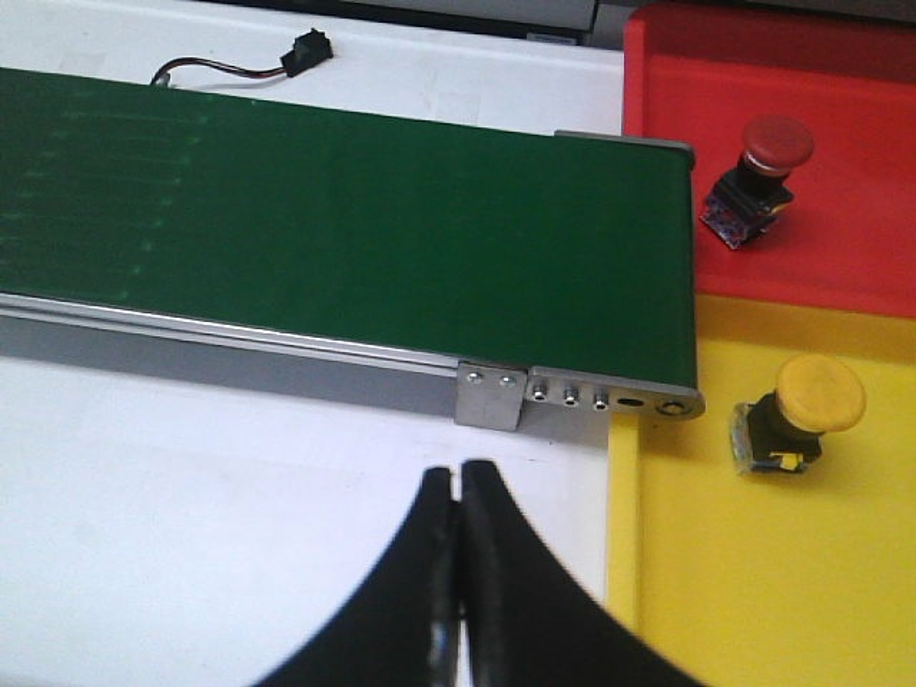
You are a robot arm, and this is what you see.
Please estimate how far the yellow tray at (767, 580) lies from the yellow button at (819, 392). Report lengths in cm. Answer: The distance is about 10 centimetres.
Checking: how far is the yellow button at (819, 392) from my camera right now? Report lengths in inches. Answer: It's 12 inches away.
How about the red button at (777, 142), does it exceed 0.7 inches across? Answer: Yes
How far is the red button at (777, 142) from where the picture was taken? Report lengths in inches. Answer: Depth: 15 inches.
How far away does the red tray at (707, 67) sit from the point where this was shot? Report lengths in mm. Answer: About 533 millimetres.
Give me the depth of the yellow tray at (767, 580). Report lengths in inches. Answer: It's roughly 13 inches from the lens.
